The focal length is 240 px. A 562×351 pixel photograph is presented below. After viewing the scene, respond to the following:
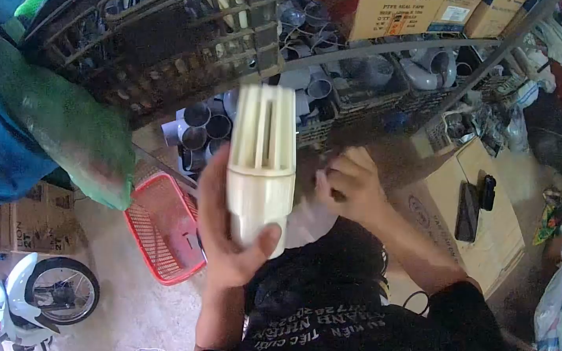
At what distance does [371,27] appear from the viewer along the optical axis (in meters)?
0.409

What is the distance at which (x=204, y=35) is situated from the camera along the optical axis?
278 mm

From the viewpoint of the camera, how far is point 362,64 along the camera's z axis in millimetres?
1069

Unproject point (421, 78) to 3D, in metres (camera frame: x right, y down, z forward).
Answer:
(0.643, -0.440, 0.913)

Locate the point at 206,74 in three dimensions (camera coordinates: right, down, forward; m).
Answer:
(-0.122, -0.163, 0.356)

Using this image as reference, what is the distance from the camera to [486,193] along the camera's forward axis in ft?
1.777

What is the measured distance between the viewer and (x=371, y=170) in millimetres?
303

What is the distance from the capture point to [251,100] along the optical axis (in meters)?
0.198

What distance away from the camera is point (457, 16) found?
0.396 metres

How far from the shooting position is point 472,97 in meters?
1.013

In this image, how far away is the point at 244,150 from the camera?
20.4cm

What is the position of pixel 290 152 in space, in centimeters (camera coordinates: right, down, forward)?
(0.9, -2.0, 21.4)
